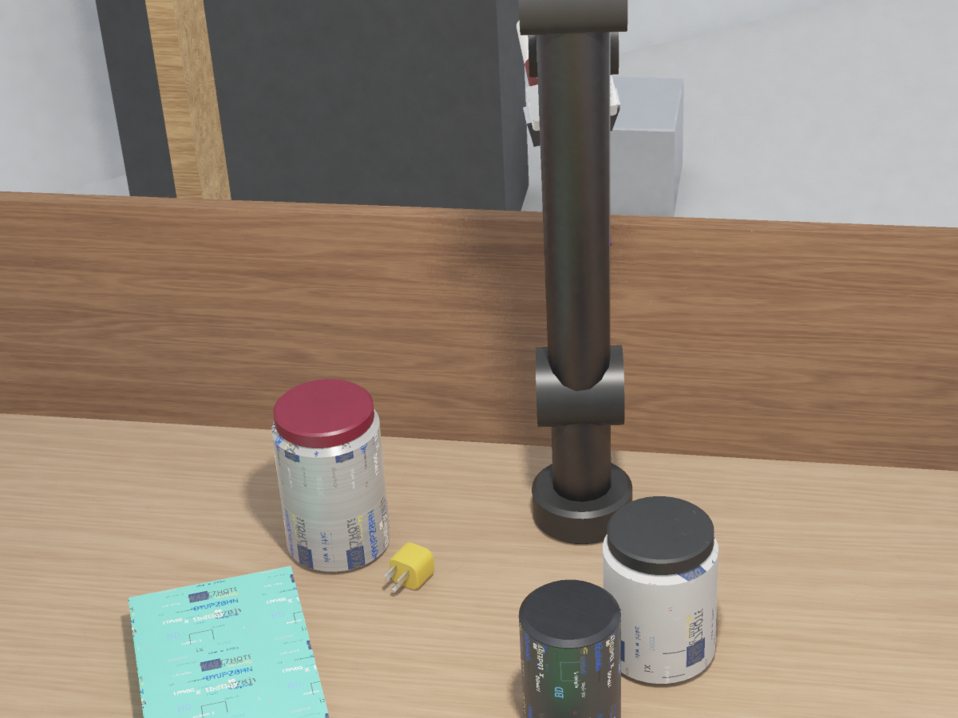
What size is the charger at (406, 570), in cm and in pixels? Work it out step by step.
Physical size ~ 3.9 cm
Edges: (395, 582), (427, 550)
Apparent size = sqrt((427 - 395)**2 + (582 - 550)**2) = 45 px
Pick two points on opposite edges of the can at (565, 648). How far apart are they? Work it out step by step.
Physical size ~ 7.2 cm
Edges: (520, 648), (620, 648)
Apparent size = 620 - 520 = 100 px
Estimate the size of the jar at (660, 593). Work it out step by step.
Physical size ~ 14.4 cm
Edges: (660, 496), (660, 683)
Apparent size = 683 - 496 = 187 px
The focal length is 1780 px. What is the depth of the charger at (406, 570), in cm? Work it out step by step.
Depth = focal length * physical size / apparent size = 1780 * 3.9 / 45 = 154.3 cm
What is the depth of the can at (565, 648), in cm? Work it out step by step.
Depth = focal length * physical size / apparent size = 1780 * 7.2 / 100 = 128.2 cm
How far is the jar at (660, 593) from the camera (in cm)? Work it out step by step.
Depth = focal length * physical size / apparent size = 1780 * 14.4 / 187 = 137.1 cm
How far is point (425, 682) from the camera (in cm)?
139.2
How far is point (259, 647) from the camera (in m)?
1.392
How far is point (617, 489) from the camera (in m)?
1.530
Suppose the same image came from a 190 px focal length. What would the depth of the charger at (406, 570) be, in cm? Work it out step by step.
Depth = focal length * physical size / apparent size = 190 * 3.9 / 45 = 16.5 cm
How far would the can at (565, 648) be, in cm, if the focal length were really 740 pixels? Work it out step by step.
Depth = focal length * physical size / apparent size = 740 * 7.2 / 100 = 53.3 cm
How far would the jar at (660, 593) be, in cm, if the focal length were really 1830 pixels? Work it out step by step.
Depth = focal length * physical size / apparent size = 1830 * 14.4 / 187 = 140.9 cm
